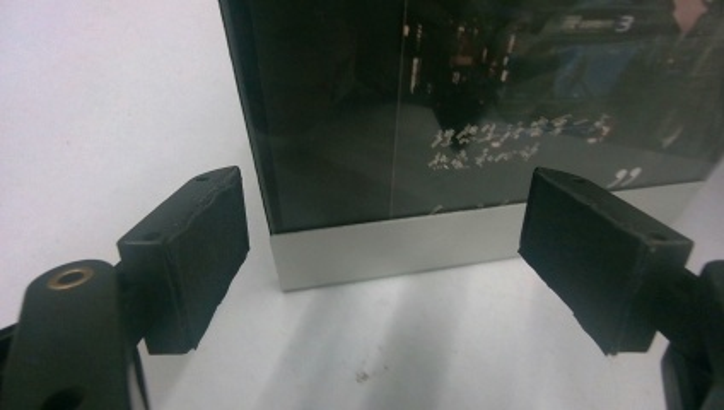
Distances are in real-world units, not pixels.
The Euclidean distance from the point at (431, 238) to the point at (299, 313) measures 5.3 cm.
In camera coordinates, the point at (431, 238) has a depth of 11.3 cm.
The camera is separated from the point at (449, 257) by 13.3 cm.
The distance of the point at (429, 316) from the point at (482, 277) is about 2.6 cm.
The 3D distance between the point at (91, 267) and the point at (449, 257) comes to 10.5 cm.
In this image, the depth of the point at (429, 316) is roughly 12.9 cm.
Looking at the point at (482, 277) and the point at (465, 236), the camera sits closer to the point at (465, 236).
